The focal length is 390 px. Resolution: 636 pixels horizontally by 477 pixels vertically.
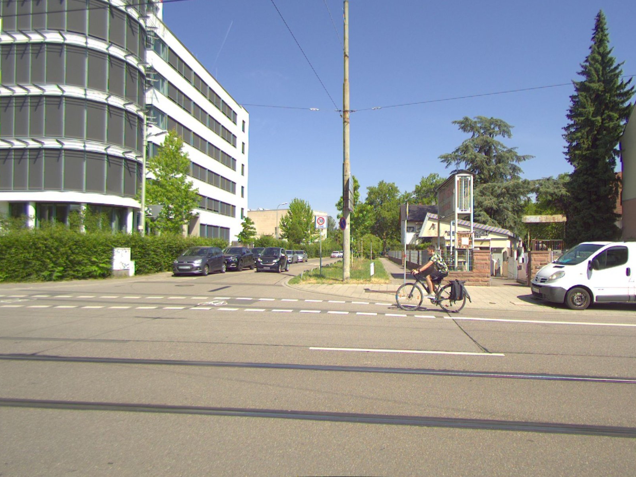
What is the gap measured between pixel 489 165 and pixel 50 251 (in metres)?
62.8

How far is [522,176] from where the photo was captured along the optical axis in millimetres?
58858

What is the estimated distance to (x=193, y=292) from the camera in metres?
13.1

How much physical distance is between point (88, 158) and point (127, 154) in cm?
250

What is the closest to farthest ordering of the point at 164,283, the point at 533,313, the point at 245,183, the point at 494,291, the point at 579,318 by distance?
the point at 579,318
the point at 533,313
the point at 494,291
the point at 164,283
the point at 245,183

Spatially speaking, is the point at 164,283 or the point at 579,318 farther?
the point at 164,283

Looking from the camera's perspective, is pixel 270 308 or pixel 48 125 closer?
pixel 270 308

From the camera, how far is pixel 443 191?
59.7 feet

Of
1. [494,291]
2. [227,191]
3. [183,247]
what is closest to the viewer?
[494,291]

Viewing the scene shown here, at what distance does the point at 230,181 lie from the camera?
53.9 meters

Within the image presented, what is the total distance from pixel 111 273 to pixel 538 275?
704 inches

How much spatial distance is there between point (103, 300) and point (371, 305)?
7.43m

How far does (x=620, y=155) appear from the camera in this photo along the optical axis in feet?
92.1

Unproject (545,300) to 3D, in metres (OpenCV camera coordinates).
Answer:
(7.51, 1.96, 12.41)

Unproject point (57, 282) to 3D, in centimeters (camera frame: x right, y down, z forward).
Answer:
(-1029, 166, 1619)

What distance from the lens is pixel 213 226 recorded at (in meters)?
48.4

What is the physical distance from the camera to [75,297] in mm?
11876

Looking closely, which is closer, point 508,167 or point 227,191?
point 227,191

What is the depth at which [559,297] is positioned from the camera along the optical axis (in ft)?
36.2

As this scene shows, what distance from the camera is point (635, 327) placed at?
784 centimetres

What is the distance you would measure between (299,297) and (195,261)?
31.1 ft

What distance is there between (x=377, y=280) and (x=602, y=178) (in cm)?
2374

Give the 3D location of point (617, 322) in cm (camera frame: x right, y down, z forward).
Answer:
(678, 184, 844)
